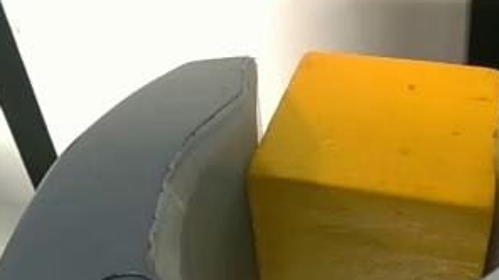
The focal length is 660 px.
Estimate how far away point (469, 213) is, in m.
0.097
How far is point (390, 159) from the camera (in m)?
0.106
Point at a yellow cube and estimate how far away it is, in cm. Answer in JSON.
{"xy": [373, 166], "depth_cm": 10.5}
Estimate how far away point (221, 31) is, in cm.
23.3
